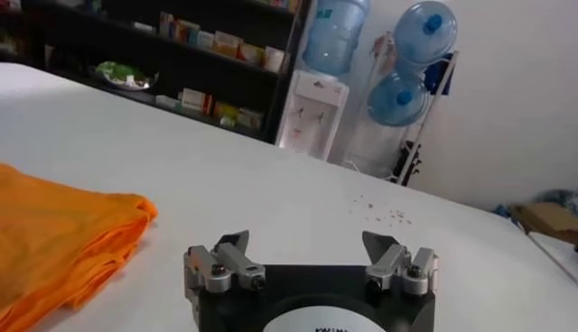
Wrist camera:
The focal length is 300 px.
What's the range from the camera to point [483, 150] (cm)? approximately 182 cm
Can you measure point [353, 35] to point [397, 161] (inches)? approximately 31 in
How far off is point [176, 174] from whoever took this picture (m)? approximately 0.44 m
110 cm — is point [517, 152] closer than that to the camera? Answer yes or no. no
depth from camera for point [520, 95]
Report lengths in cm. approximately 168 cm
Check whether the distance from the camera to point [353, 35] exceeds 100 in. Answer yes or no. no
